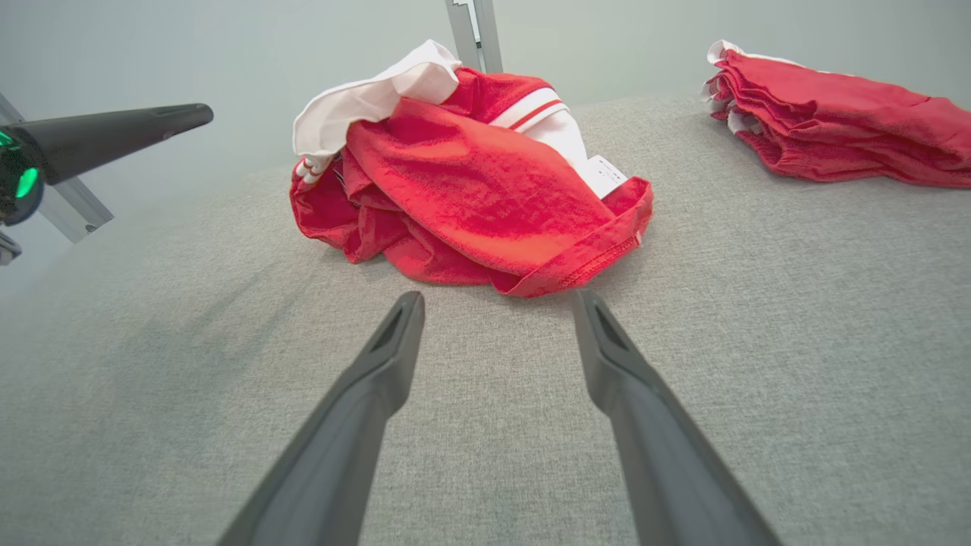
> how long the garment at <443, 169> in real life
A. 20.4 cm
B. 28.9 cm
A.
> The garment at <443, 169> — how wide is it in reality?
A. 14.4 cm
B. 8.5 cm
A.
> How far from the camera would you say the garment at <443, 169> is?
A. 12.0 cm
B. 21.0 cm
B.
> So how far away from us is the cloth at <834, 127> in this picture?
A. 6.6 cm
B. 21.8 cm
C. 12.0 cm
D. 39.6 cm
B.
